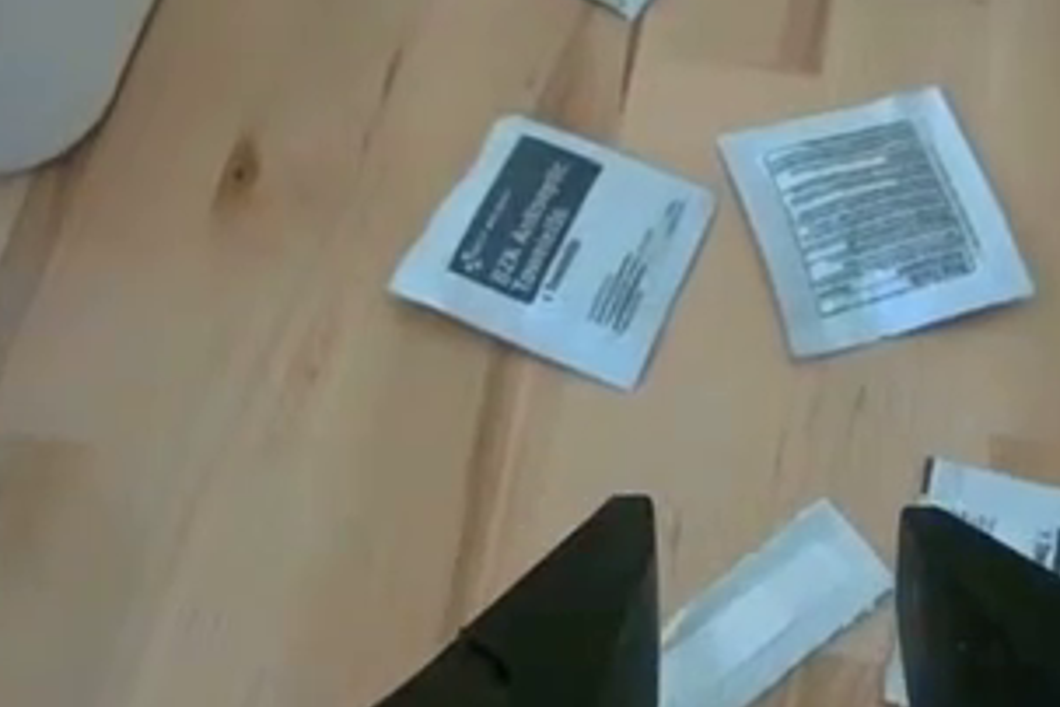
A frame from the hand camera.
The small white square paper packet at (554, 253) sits 24.3 cm from the camera.
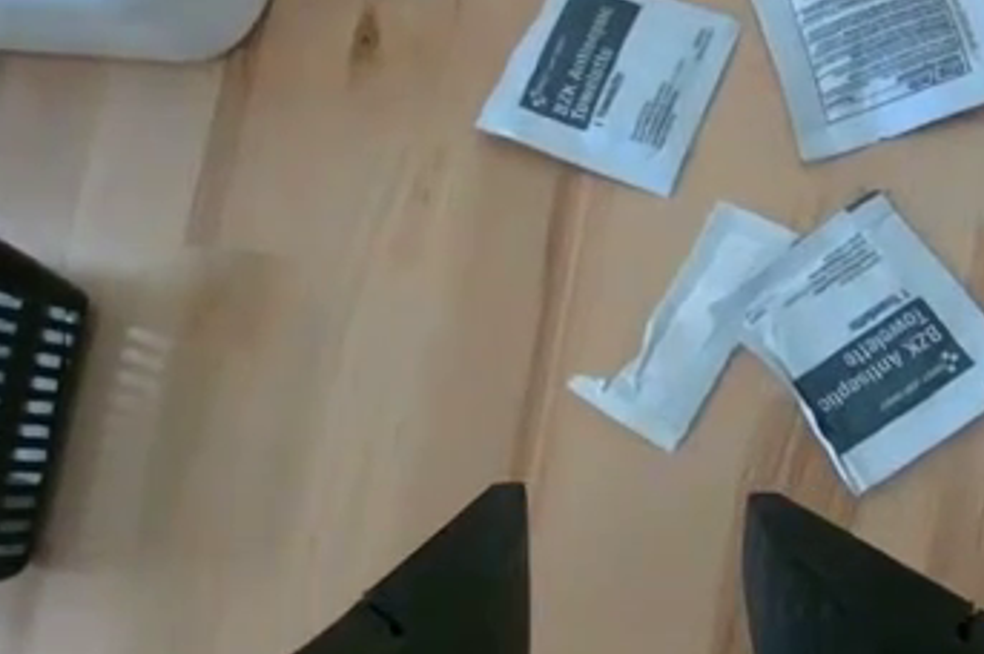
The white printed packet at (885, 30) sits 22.3 cm from the camera.
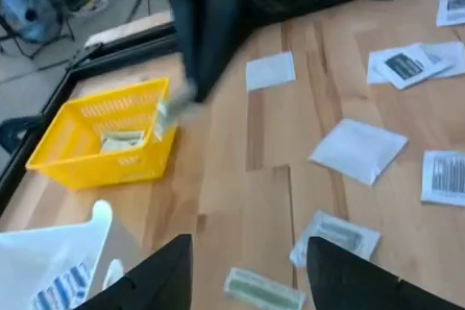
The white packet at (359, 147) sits 30.0 cm from the camera.
